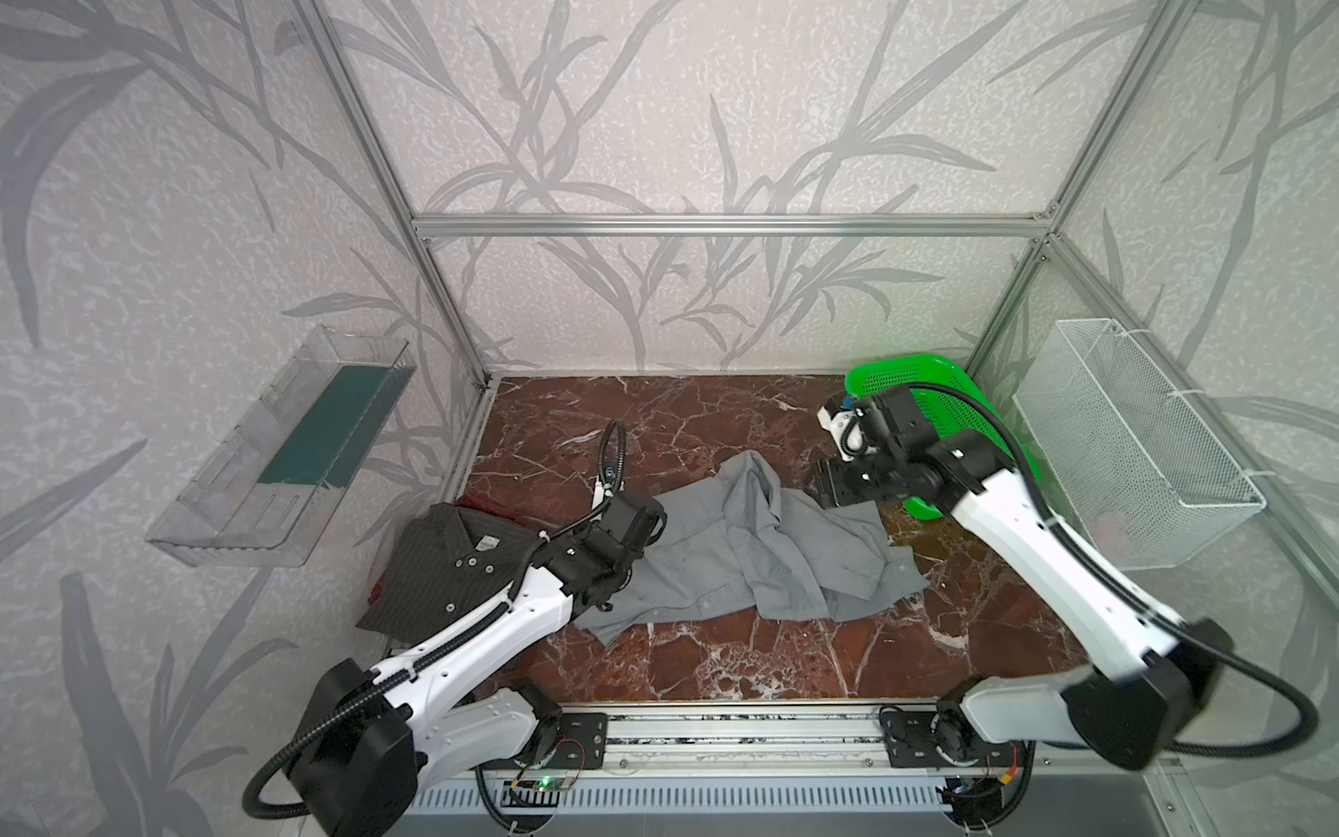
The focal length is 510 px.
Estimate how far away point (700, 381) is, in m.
1.241
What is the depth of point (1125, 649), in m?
0.407
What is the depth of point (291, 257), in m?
0.718
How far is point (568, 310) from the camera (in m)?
1.148
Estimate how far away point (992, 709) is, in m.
0.608
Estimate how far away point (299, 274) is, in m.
0.733
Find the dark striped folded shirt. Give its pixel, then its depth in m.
(443, 548), 0.887 m
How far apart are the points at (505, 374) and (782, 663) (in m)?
0.923
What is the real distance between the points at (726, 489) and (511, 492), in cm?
43.8
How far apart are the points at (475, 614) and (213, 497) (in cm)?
38.3
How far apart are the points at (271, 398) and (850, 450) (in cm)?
77.0
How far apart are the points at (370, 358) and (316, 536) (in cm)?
39.9
